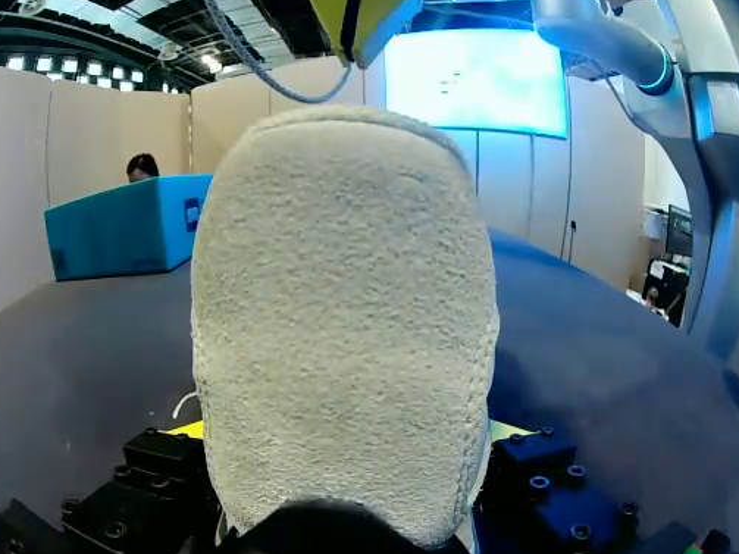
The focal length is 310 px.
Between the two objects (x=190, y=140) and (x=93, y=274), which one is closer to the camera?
(x=93, y=274)

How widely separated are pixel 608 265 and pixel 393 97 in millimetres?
2187

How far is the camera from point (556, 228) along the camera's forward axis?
2146mm

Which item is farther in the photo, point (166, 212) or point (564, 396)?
point (166, 212)

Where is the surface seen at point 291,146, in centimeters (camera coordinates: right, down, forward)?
(-1.5, -2.6, 5.6)

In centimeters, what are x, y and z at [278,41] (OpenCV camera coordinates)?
(-141.5, -393.3, 389.5)

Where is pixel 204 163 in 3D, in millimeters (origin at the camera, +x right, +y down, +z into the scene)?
(-1484, -1066, 2432)

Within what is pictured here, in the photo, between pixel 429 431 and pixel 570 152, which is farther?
pixel 570 152

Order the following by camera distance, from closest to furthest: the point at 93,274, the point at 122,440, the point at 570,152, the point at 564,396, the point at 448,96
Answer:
1. the point at 122,440
2. the point at 564,396
3. the point at 93,274
4. the point at 448,96
5. the point at 570,152

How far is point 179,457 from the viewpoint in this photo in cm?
5.4

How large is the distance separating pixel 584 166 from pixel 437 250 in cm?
270.2

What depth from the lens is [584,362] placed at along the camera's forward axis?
186mm

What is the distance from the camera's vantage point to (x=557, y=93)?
4.022ft

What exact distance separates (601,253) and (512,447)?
9.234 feet

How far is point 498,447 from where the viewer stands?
0.070 metres

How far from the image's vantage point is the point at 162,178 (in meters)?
0.354

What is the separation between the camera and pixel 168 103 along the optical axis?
2.049 m

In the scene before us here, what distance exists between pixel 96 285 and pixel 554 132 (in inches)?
73.94

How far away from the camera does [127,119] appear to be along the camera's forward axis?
1685 mm

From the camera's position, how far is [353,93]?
2.035m

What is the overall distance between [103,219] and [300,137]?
1.619 ft

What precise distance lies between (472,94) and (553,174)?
3.464 ft

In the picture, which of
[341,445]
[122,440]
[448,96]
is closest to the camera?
[341,445]
